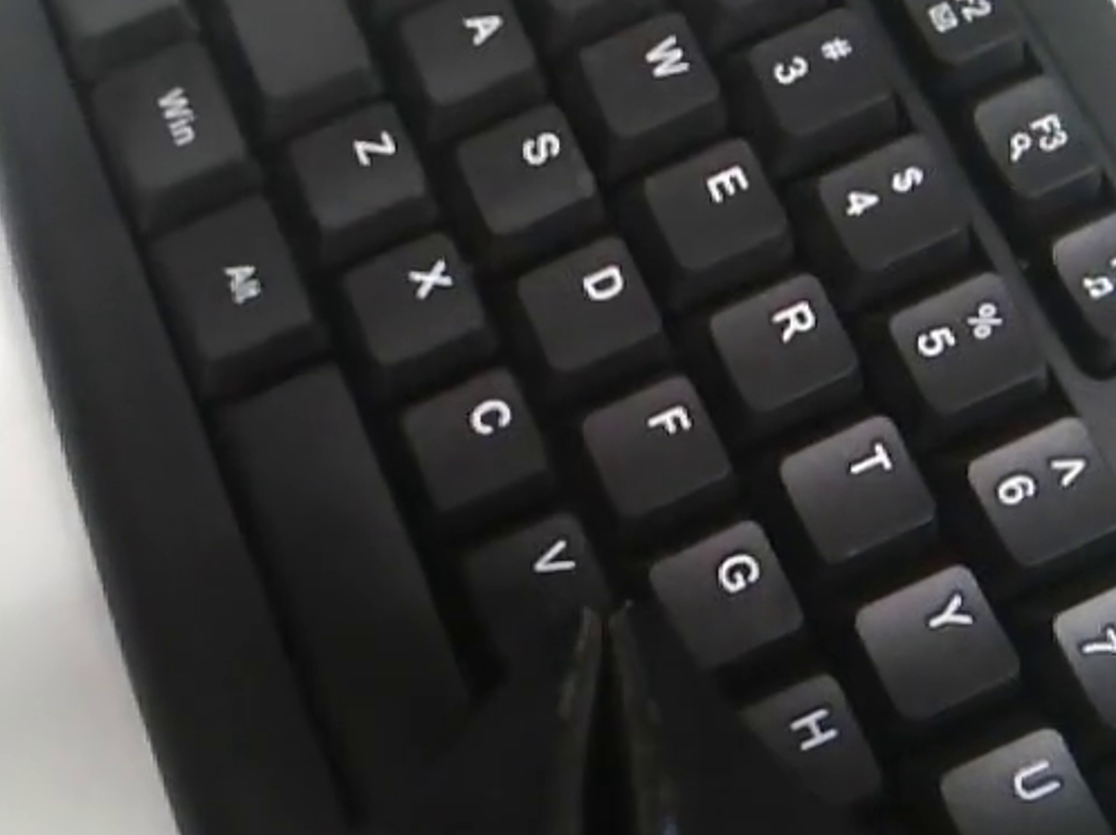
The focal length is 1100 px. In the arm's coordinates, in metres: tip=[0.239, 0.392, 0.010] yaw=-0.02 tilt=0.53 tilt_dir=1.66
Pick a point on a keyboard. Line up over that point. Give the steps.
Keyboard: at (807, 299)
Going straight down, the gripper lands at: (604, 742)
Offset right in the image ≈ 0.024 m
Offset up in the image ≈ 0.053 m
Image right, in the arm's axes = (cos(yaw), sin(yaw)) = (cos(-0.02), sin(-0.02)) = (1.000, -0.020)
Image up, in the arm's axes = (-sin(yaw), cos(yaw)) = (0.020, 1.000)
Move = offset right · image right + offset up · image up = 0.024 · (1.000, -0.020) + 0.053 · (0.020, 1.000) = (0.025, 0.053) m
Target = tip + move = (0.239, 0.392) + (0.025, 0.053) = (0.264, 0.445) m
Distance to move = √(0.025² + 0.053²) = 0.059 m
Lined up already (within 0.02 m)? 0.059 ≥ 0.02, so no
